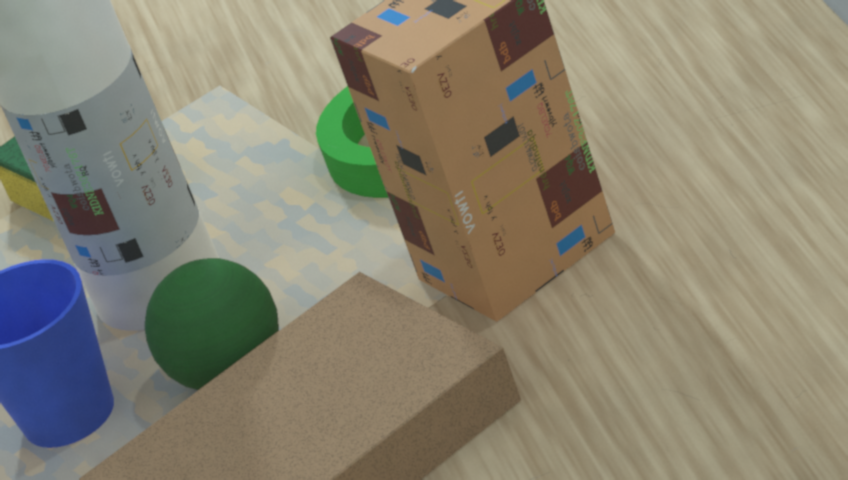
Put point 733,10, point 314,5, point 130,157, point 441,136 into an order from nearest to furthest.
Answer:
point 441,136 < point 130,157 < point 733,10 < point 314,5

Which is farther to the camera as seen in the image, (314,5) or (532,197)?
(314,5)

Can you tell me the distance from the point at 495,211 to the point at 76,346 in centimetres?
23.0

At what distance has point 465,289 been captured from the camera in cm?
134.7

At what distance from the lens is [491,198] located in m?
1.309

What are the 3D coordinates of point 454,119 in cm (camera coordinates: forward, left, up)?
(127.7, -1.5, 6.0)

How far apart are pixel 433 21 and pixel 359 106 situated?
6.8 cm

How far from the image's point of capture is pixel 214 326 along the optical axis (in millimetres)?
1315

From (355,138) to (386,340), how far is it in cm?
24.9

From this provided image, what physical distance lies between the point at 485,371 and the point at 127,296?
25.1 centimetres

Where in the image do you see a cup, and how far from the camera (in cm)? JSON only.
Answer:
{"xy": [52, 360], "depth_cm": 132.4}

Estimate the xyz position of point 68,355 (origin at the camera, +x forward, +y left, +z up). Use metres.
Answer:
(1.330, 0.185, -0.060)

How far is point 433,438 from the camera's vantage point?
1.252m

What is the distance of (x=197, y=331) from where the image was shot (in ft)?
4.314

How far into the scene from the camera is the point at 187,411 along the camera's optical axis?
1.294 m

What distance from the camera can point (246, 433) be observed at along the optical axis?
49.83 inches

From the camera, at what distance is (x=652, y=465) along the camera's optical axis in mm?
1216

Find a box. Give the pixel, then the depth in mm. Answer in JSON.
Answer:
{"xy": [476, 144], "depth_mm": 1291}

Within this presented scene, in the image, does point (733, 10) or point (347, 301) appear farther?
point (733, 10)
